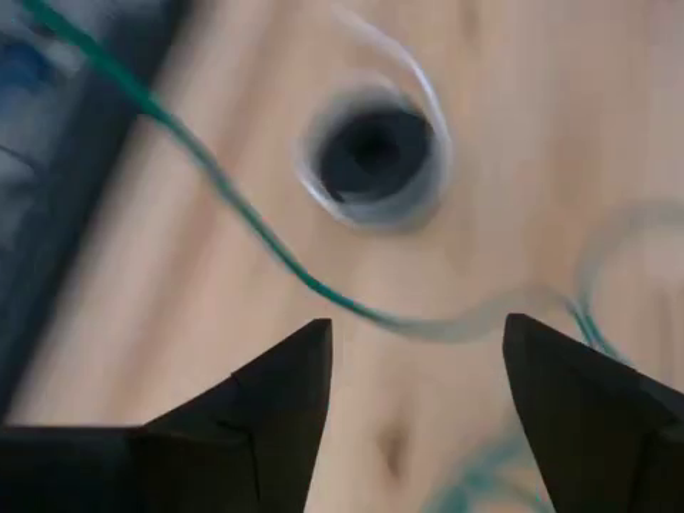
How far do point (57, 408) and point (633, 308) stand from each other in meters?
0.32

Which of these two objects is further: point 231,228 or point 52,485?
point 231,228

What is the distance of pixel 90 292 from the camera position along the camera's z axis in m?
0.30

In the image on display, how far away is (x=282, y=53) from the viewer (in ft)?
1.09

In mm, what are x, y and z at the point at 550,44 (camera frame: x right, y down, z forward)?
(133, -134, 282)

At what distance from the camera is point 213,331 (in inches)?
10.69

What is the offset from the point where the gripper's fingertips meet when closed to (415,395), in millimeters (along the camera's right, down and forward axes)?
(18, 50, 123)

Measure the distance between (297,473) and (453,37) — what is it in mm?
300

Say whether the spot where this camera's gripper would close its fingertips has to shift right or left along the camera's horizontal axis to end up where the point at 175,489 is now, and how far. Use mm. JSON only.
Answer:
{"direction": "left", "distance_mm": 34}

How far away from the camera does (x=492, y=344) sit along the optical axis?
230 mm

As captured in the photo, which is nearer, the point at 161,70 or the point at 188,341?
the point at 188,341

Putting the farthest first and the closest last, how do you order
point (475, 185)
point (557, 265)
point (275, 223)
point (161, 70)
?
point (161, 70) → point (275, 223) → point (475, 185) → point (557, 265)

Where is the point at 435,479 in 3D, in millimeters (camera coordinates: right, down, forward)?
(45, 107, 216)

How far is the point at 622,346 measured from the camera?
0.21 m

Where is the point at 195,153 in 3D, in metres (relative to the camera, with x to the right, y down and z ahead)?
(-0.098, -0.070, 0.321)

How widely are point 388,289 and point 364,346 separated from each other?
0.03 m

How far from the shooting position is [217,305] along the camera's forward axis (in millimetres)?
277

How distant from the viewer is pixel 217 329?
27.1 centimetres

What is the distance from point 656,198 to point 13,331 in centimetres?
37.0

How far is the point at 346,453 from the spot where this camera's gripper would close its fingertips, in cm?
14.6

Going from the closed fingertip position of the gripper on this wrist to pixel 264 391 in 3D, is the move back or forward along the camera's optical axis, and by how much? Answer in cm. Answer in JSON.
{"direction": "back", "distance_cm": 3.9}

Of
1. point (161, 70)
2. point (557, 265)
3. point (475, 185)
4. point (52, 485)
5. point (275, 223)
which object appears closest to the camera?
point (52, 485)

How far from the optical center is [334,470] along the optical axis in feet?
0.75

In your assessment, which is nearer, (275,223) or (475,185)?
(475,185)

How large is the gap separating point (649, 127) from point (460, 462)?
211 mm

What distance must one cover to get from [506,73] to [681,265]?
15.2cm

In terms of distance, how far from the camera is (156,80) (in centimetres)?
34.3
